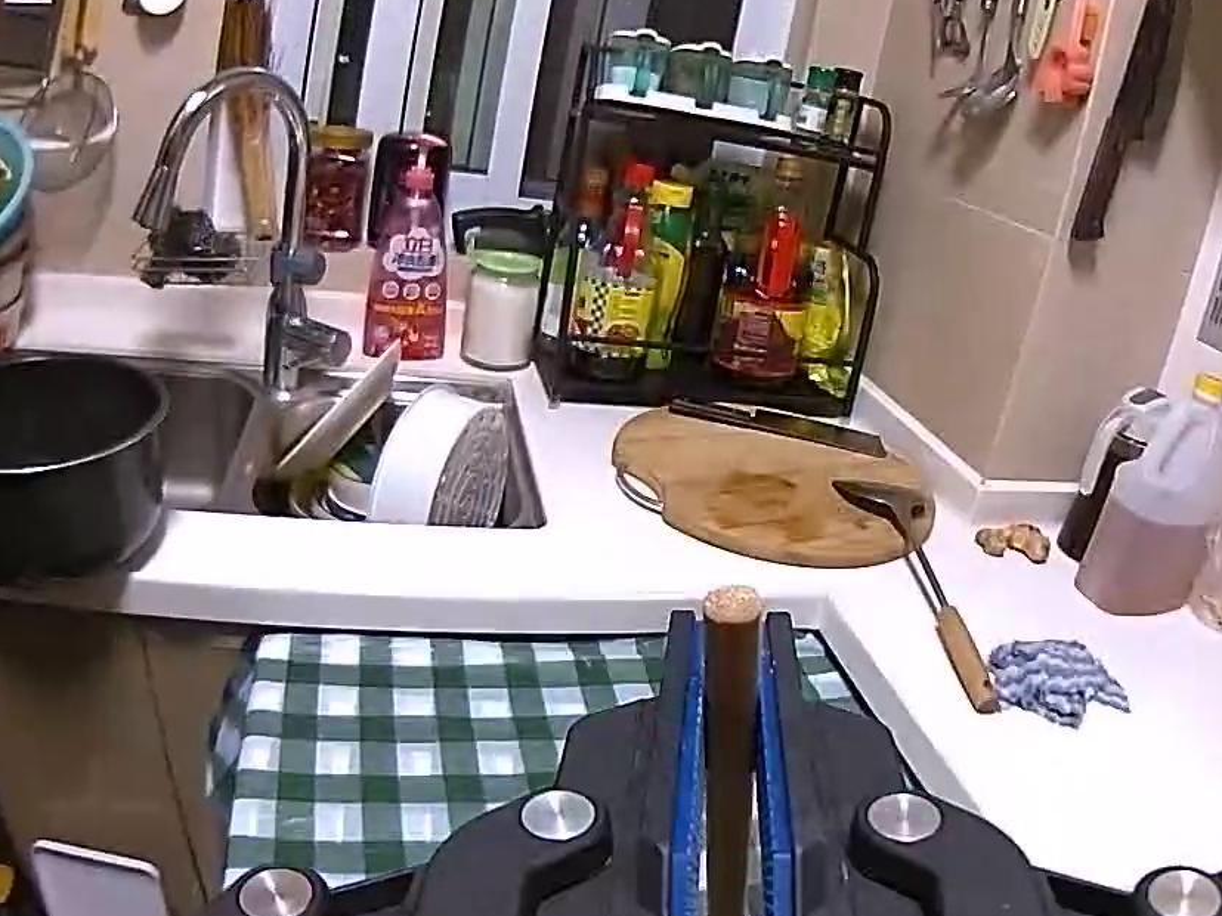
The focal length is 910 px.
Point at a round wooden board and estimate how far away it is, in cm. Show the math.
Location: (743, 492)
Opposite edges: (615, 465), (881, 518)
Apparent size = √((881 - 615)² + (518 - 465)²) = 271 px
Real size ≈ 27.4 cm
Distance = focal length × real size / apparent size = 910 × 27.4 / 271 = 92.0 cm
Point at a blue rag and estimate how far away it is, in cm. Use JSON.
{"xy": [1046, 678], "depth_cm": 66.8}
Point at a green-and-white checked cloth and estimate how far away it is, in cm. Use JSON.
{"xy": [349, 745], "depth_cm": 55.7}
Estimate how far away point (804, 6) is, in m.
1.192
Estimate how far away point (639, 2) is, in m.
1.172
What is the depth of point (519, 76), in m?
1.154
